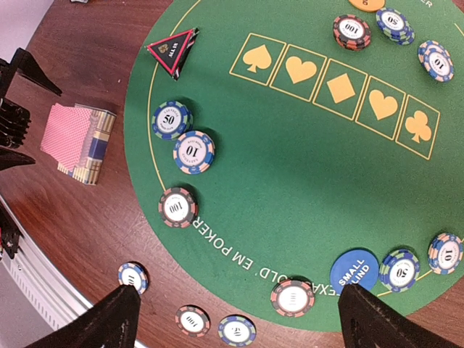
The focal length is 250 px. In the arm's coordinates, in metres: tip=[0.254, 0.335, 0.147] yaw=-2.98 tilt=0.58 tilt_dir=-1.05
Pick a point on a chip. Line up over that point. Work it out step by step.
Chip: at (235, 330)
Spot straight below the gripper: (271, 247)
Offset right in the picture ≈ -0.036 m
Offset up in the picture ≈ -0.092 m
Picture right, in the arm's axes = (cos(yaw), sin(yaw)) = (cos(-2.98), sin(-2.98)) = (-0.987, -0.161)
Picture up, in the arm's axes = (-sin(yaw), cos(yaw)) = (0.161, -0.987)
Move = offset right × picture right + offset up × picture up = -0.036 × (-0.987, -0.161) + (-0.092) × (0.161, -0.987) = (0.021, 0.097) m
Target = tip + move = (0.254, 0.335) + (0.021, 0.097) = (0.275, 0.432) m
Distance to move = √(0.021² + 0.097²) = 0.099 m
Lined up already (within 0.02 m)? 0.099 ≥ 0.02, so no
